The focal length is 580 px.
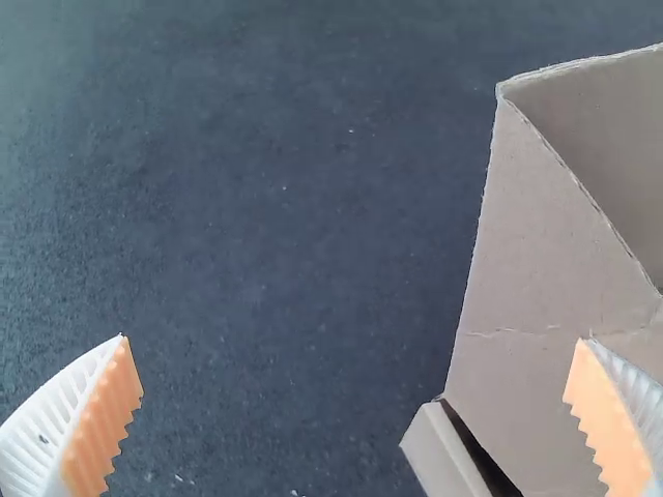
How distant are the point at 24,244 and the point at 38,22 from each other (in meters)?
0.279

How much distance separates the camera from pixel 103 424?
0.342 feet

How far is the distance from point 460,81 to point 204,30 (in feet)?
0.678

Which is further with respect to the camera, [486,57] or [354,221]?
[486,57]

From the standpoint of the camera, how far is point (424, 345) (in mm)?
293

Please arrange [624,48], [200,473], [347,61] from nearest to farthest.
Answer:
[200,473], [347,61], [624,48]

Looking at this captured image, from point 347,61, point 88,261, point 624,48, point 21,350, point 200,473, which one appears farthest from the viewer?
point 624,48

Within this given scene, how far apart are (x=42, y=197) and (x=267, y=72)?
0.184 m

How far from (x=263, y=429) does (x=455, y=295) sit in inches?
4.89

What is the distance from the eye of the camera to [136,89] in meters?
0.380

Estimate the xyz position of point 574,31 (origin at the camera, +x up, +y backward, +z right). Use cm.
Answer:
(20.0, -43.2, 19.1)

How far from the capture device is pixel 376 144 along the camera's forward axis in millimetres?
357

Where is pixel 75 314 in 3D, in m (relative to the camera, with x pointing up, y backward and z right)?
(-0.032, -0.292, -0.163)

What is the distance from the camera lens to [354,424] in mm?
271

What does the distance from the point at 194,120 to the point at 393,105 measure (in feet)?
0.443

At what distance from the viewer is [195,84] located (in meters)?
0.381

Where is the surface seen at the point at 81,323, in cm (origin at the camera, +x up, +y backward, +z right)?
(-3.7, -28.9, -15.7)

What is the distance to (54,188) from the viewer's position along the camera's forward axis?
334 millimetres

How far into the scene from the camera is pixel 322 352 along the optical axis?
0.289 metres

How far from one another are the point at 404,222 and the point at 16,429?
0.265 meters

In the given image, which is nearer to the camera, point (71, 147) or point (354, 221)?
point (354, 221)

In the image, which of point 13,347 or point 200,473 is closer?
point 200,473

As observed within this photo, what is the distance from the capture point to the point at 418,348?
0.292 m
